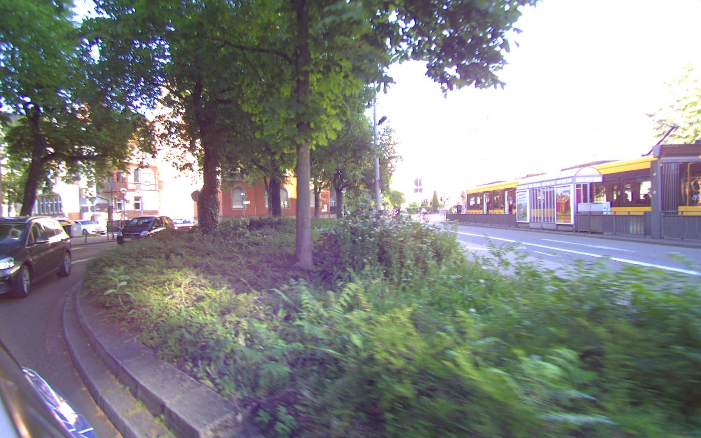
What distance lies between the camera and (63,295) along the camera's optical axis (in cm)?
746

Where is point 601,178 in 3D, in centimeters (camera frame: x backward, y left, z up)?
(-1686, -1185, 178)

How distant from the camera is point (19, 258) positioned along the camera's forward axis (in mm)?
7309

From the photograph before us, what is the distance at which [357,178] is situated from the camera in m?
25.5

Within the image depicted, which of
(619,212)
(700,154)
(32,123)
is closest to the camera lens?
(700,154)

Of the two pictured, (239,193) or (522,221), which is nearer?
(522,221)

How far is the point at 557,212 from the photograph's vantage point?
1810 cm

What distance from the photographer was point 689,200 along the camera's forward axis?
43.9ft

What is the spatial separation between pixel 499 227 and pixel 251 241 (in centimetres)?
1960

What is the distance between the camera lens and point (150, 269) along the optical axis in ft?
17.5

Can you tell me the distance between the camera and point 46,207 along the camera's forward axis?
5150 cm

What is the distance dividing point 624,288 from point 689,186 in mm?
11683

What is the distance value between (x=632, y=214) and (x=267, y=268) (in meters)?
14.1

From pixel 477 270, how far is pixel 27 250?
9.09 meters

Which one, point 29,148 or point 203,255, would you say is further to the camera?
point 29,148

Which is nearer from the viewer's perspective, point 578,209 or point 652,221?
point 652,221

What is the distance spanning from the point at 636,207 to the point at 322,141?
16.4m

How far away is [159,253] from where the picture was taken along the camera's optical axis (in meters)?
6.69

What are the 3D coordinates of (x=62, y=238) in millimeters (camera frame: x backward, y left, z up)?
(-9815, 7620, -532)

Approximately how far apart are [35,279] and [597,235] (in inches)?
718

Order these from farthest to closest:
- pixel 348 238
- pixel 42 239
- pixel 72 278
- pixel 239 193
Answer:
pixel 239 193 > pixel 72 278 > pixel 42 239 > pixel 348 238

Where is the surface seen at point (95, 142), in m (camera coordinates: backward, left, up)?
(-21.94, 15.05, 4.40)

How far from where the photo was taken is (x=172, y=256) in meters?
5.83
